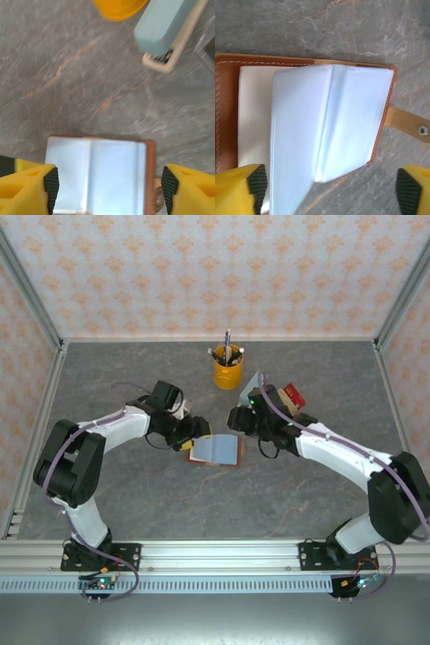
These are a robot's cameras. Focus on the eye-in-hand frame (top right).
<question>What is the depth value of the card holder at 223,108? [inches]</question>
<answer>4.0 in.</answer>
<question>Give me the side offset to the card holder at 223,108, measured from the fingertips. [inches]</question>
<answer>2.1 in left.</answer>
